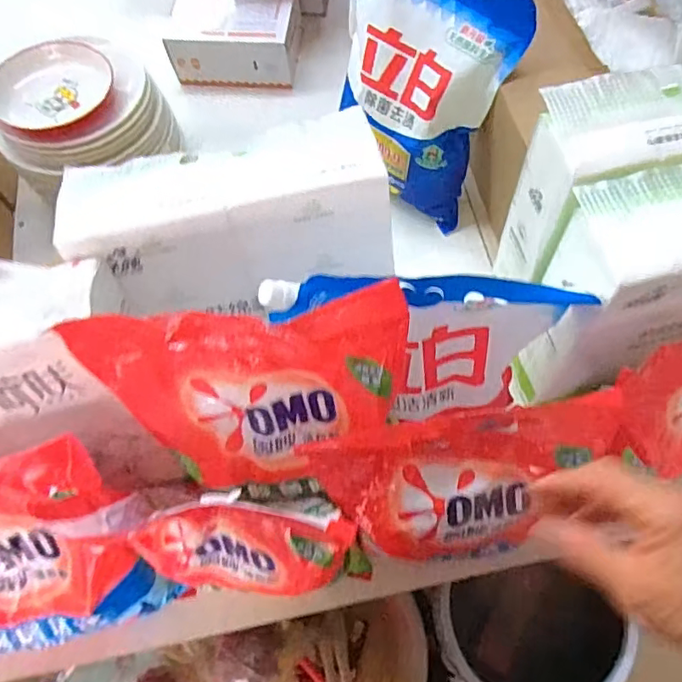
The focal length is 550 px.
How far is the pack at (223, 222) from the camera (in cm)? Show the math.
Edge pixels: (54, 247), (387, 175)
Actual size ≈ 35.1 cm
Size in pixels = √((387 − 54)² + (247 − 175)²) = 341 px
Depth = focal length × actual size ÷ size in pixels = 550 × 35.1 ÷ 341 = 56.6 cm
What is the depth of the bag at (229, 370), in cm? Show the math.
Edge pixels: (67, 350), (406, 308)
Actual size ≈ 31.6 cm
Size in pixels = √((406 − 67)² + (350 − 308)²) = 342 px
Depth = focal length × actual size ÷ size in pixels = 550 × 31.6 ÷ 342 = 50.8 cm
